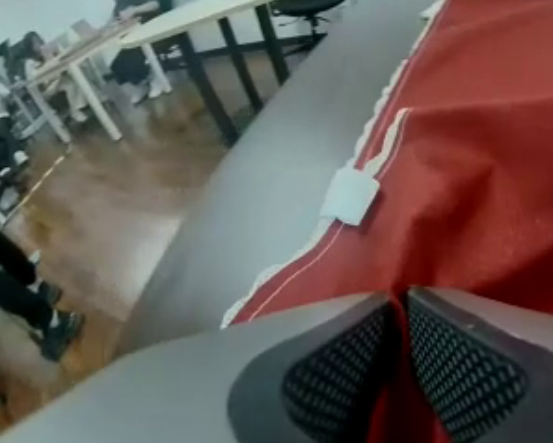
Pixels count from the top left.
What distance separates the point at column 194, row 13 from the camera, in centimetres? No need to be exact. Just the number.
107
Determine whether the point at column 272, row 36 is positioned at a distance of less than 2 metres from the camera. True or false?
True
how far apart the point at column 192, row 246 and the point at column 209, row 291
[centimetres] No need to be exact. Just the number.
4
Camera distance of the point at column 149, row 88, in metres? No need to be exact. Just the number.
2.70
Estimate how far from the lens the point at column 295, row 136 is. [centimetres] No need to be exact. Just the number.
25
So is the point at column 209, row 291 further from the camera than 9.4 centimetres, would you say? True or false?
True
